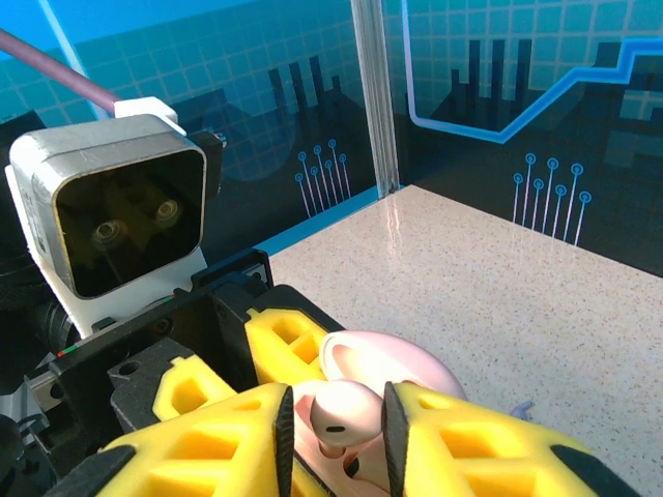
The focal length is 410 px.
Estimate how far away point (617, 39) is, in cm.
47.8
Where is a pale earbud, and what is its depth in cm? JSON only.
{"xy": [346, 409], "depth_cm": 8.8}
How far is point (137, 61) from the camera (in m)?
0.60
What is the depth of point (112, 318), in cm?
13.4
